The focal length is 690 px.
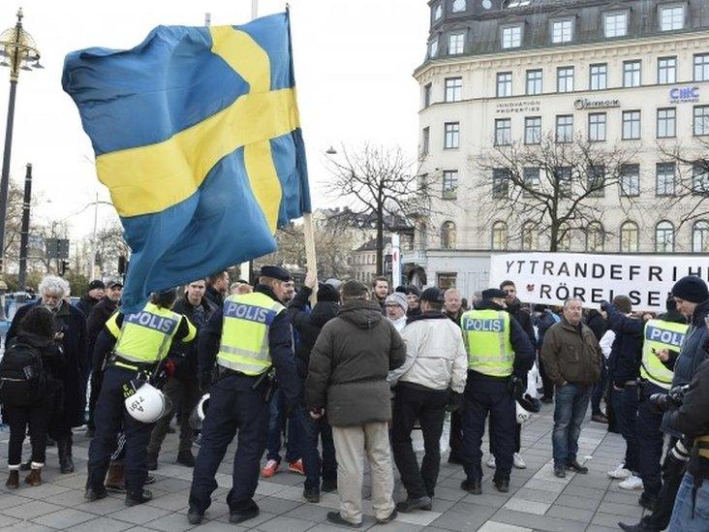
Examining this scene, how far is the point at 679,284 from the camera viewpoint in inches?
220

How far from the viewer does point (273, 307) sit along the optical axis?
589cm

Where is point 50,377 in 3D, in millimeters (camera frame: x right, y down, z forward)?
(-2900, 1067, 6770)

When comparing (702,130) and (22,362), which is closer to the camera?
(22,362)

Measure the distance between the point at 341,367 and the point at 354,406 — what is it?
1.09 ft

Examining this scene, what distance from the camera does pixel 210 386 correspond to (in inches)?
239

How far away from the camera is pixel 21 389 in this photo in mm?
6457

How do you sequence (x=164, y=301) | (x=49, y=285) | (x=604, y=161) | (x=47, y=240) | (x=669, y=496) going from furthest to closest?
(x=604, y=161)
(x=47, y=240)
(x=49, y=285)
(x=164, y=301)
(x=669, y=496)

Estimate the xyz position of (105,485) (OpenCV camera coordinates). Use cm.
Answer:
(-228, 202, 646)

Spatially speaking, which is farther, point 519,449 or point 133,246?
point 519,449

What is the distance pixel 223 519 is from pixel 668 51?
44.0 metres

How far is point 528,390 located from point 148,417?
414 centimetres

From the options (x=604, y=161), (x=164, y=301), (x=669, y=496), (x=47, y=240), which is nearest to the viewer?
(x=669, y=496)

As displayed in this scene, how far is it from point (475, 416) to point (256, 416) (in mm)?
2247

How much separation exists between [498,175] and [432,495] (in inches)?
1387

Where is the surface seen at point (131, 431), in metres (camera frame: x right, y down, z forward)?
(-1.94, 1.44, 6.11)

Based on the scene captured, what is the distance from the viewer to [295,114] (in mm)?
7067

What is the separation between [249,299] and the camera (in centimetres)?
593

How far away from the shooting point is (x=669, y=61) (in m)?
41.6

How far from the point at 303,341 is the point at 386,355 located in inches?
44.0

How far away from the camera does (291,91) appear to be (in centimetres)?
707

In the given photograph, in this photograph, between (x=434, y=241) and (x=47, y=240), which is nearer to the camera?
(x=47, y=240)

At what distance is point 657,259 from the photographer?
378 inches
